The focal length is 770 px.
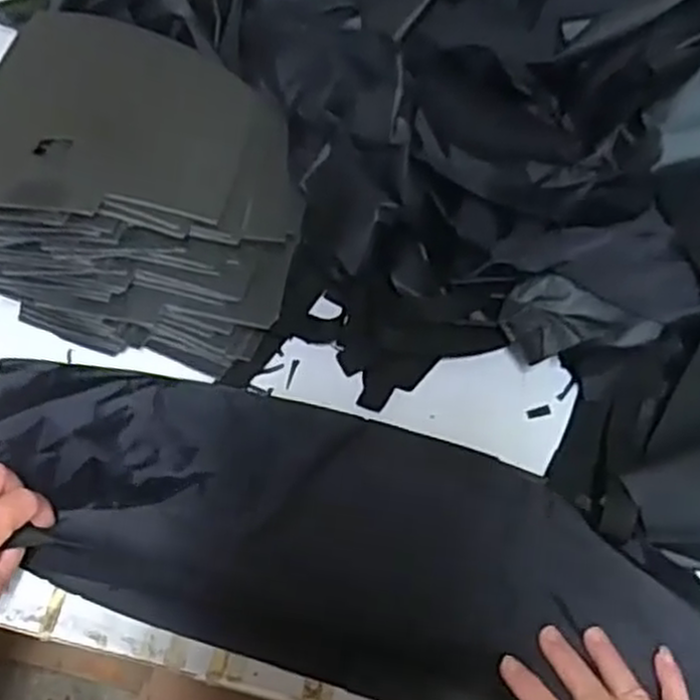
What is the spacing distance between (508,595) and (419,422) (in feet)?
0.46

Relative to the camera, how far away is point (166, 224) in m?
0.52

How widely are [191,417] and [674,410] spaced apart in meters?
0.34

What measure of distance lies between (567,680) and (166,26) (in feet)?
1.84

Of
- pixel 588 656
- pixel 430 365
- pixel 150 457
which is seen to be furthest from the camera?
pixel 430 365

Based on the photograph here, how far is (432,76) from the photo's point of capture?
1.947 ft

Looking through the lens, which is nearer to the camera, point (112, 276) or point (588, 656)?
point (588, 656)

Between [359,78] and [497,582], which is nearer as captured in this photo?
[497,582]

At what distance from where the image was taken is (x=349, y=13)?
0.68m

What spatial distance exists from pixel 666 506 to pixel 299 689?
26.8cm

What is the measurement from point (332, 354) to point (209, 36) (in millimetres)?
294

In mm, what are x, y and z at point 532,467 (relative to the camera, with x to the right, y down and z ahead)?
(128, 85, 559)

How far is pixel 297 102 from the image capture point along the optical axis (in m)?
0.61

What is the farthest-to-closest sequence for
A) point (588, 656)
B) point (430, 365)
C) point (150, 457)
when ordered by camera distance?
1. point (430, 365)
2. point (150, 457)
3. point (588, 656)

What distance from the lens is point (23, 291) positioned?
0.55m

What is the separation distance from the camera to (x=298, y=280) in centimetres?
62.6

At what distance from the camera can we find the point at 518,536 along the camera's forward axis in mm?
506

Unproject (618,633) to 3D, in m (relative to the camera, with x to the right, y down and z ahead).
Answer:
(0.170, 0.182, 0.494)

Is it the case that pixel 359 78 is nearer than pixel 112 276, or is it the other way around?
pixel 112 276

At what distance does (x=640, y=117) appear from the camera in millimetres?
611

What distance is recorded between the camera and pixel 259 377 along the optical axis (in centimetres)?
58.2

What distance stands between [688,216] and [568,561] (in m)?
0.27

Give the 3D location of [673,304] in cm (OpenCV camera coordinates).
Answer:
(22.4, -2.9, 57.6)
